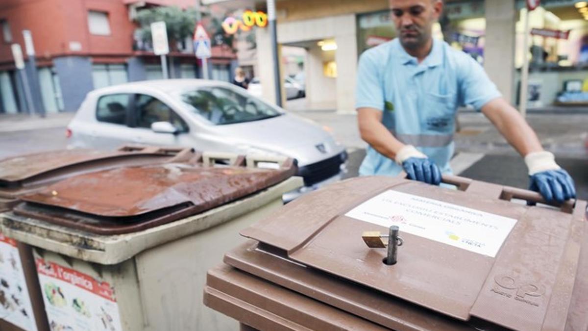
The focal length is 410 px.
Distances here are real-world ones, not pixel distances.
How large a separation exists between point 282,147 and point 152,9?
83.8 feet

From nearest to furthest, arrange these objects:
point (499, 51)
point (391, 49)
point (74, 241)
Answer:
point (74, 241)
point (391, 49)
point (499, 51)

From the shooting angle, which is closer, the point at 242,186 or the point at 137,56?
the point at 242,186

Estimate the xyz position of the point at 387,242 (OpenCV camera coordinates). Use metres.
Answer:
(0.24, 0.20, 1.05)

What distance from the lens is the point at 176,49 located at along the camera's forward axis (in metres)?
28.3

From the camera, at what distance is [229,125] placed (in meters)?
4.84

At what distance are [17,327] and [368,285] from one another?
1.91 meters

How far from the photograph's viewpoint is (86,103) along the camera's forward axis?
5.82 meters

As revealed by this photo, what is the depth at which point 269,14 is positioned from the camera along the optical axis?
304 inches

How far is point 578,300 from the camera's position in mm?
925

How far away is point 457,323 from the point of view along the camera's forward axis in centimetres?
86

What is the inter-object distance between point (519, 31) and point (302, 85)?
53.6ft

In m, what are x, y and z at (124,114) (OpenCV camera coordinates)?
(-2.21, -0.67, 5.43)

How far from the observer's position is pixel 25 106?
25.8 meters

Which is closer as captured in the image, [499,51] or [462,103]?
[462,103]

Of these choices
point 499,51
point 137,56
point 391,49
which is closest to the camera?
point 391,49

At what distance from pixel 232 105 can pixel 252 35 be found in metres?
24.9

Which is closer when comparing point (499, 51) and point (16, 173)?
point (16, 173)

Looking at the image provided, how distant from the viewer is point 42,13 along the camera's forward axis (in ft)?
76.5

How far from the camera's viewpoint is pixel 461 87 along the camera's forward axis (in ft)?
7.17

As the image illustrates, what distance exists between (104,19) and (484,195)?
27469 millimetres

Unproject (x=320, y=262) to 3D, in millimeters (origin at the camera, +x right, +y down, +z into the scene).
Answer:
(65, 240, 1033)

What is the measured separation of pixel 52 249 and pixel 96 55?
25601mm
